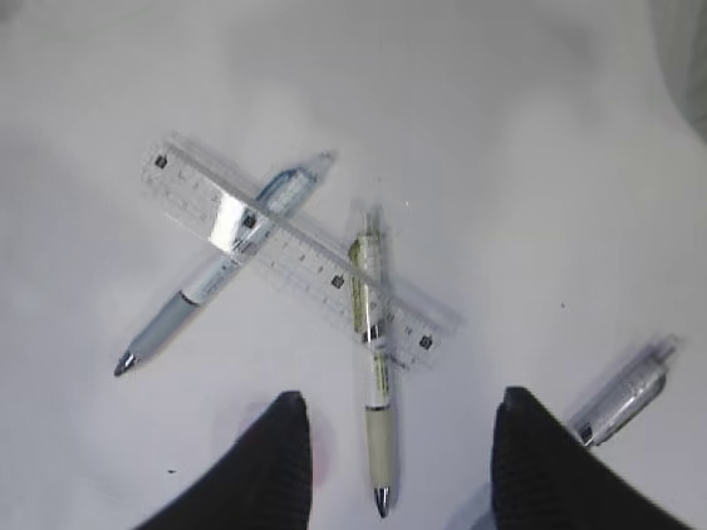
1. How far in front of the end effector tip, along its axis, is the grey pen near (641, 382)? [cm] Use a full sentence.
Only counting the approach direction, the grey pen near (641, 382) is forward of the fingertip plane by 13.2 cm.
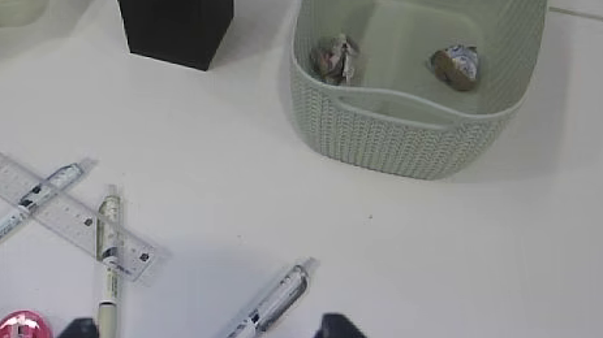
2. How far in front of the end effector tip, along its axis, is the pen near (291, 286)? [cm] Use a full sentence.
Only counting the approach direction, the pen near (291, 286) is forward of the fingertip plane by 25.4 cm.
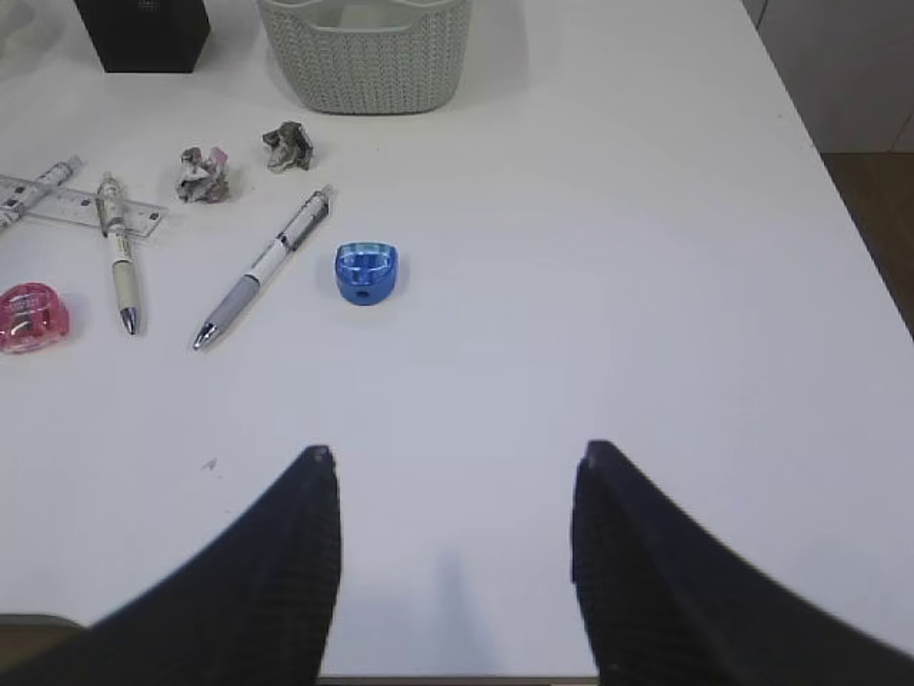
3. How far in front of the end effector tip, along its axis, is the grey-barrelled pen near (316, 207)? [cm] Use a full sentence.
Only counting the approach direction, the grey-barrelled pen near (316, 207) is forward of the fingertip plane by 35.8 cm.
